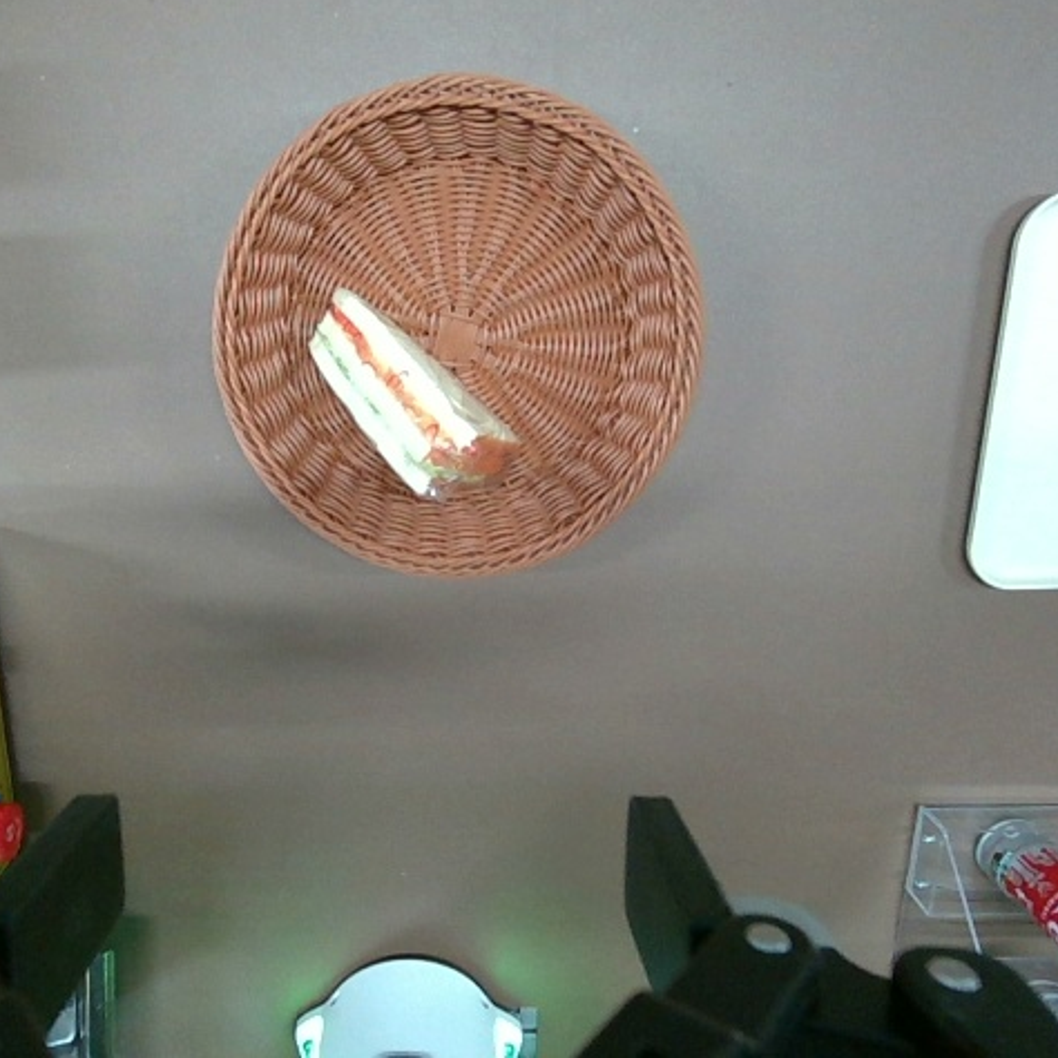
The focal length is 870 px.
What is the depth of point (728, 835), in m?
0.673
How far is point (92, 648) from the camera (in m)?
0.632
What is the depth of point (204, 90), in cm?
53.0
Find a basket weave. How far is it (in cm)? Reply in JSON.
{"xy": [476, 204], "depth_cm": 53.5}
